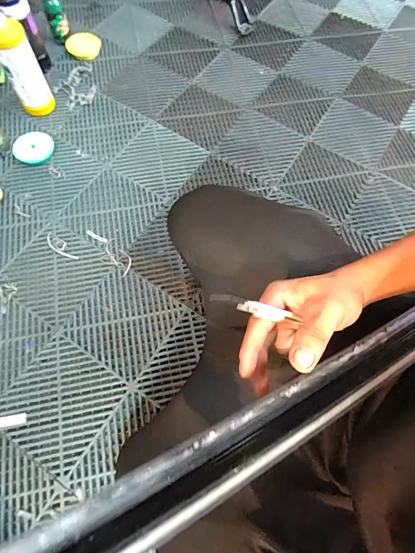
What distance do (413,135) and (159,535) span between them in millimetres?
1095

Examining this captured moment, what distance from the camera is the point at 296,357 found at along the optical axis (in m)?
0.24

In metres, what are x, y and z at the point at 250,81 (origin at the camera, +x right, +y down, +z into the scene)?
(0.129, -0.586, 0.944)

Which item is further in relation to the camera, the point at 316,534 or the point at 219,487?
the point at 316,534

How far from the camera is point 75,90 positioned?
90.5 centimetres

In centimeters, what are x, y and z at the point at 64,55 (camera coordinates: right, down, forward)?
(-42.9, -66.3, 94.2)

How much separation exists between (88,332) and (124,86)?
722 mm

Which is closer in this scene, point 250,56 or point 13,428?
point 13,428

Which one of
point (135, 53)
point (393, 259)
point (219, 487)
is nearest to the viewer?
point (219, 487)

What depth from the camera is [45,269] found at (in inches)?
27.96

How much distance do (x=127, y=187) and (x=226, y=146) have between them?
294 millimetres

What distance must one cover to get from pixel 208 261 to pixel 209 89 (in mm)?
736

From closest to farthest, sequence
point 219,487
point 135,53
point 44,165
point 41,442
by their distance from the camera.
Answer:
point 219,487 → point 41,442 → point 44,165 → point 135,53

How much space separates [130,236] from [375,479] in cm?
64.4

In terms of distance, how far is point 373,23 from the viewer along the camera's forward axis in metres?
1.05

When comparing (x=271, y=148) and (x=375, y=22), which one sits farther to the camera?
(x=375, y=22)

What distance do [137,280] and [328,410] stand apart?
53.3 cm

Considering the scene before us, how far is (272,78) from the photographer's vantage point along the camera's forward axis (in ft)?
3.15

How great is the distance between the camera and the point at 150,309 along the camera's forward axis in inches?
27.21

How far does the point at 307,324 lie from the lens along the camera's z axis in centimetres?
25.9

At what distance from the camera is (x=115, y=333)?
0.67 meters

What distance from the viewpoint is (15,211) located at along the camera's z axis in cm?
75.8

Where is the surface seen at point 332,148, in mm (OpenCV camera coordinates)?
(347, -355, 870)
